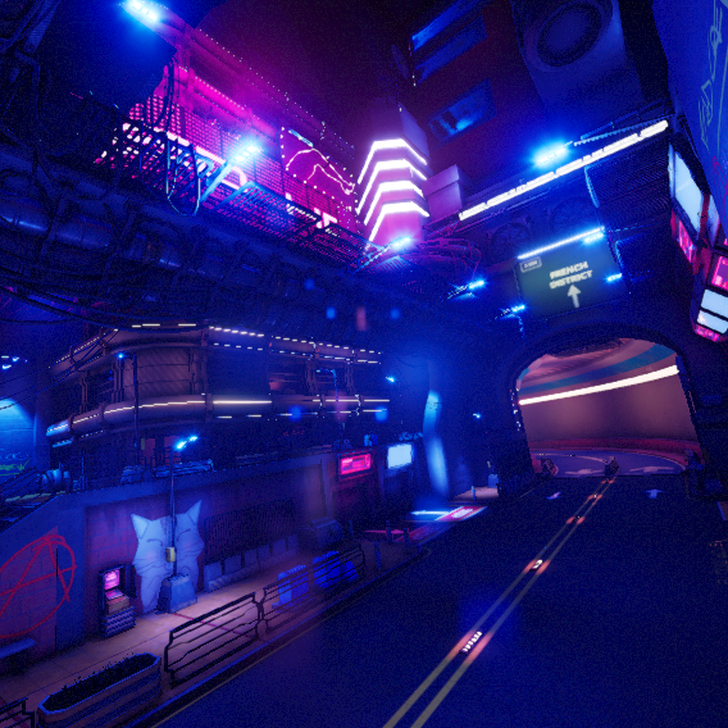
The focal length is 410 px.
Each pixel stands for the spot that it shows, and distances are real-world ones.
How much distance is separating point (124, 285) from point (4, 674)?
11590 mm

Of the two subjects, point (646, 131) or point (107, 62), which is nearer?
point (107, 62)

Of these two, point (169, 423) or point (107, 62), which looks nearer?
point (107, 62)

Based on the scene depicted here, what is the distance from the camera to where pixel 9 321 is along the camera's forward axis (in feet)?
31.3

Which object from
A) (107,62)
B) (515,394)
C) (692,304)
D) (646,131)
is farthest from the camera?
(515,394)

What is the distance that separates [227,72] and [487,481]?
40.0 meters

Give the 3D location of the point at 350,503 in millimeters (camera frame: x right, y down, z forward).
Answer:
(-883, 8782, 26131)

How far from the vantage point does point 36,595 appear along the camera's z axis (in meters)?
12.5

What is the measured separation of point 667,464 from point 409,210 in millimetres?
33165

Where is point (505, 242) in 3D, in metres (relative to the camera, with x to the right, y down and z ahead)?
(13.13, -11.30, 38.34)

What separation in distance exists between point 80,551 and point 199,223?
1154 cm

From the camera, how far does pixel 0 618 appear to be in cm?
1178

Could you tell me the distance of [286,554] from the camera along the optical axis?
19.9 metres

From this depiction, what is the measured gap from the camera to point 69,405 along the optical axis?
29.8 metres

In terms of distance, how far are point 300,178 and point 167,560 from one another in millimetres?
30398

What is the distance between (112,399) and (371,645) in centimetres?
2086

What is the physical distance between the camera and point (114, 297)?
1176 centimetres

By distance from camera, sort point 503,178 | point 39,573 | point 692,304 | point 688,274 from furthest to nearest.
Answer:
point 503,178, point 692,304, point 688,274, point 39,573

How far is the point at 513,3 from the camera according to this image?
34.0 metres

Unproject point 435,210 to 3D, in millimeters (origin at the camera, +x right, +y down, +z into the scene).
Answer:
(7352, -15963, 42585)

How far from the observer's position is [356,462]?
25.8 meters

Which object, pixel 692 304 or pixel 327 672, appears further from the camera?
pixel 692 304

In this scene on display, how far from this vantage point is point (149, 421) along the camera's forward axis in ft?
75.3
